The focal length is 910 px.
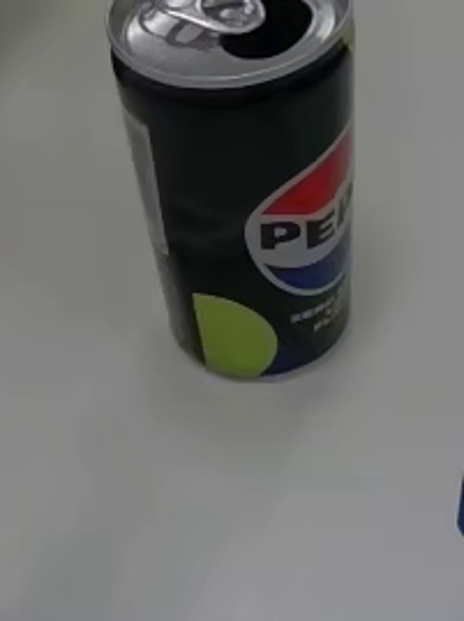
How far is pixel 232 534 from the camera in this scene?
22.7 cm

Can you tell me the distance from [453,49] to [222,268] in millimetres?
166

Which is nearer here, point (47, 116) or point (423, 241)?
point (423, 241)

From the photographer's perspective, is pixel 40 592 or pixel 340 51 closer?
pixel 340 51

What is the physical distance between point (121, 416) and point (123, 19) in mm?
110

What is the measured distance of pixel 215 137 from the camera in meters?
0.184

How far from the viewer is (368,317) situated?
0.264 metres

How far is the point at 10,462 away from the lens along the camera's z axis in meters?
0.244

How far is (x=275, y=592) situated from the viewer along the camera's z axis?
8.59 inches

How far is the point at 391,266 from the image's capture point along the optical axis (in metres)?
0.274

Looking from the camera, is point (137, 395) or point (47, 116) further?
point (47, 116)

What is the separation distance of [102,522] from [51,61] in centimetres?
20.2

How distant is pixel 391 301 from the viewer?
0.874 feet

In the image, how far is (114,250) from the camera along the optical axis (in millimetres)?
288

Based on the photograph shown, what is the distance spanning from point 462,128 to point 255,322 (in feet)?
0.397

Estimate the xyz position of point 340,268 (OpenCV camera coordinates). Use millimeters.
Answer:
(27, -11, 234)

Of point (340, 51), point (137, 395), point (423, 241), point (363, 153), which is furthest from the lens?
point (363, 153)

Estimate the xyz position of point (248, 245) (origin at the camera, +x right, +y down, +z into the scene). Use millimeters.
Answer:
(3, -15, 211)

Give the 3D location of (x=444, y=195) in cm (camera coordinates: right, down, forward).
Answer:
(6.6, -3.6, 28.9)

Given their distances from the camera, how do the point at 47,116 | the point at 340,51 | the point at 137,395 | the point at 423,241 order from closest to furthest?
the point at 340,51
the point at 137,395
the point at 423,241
the point at 47,116

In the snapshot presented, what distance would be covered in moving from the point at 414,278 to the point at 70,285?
0.103 meters

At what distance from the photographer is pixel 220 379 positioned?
254mm
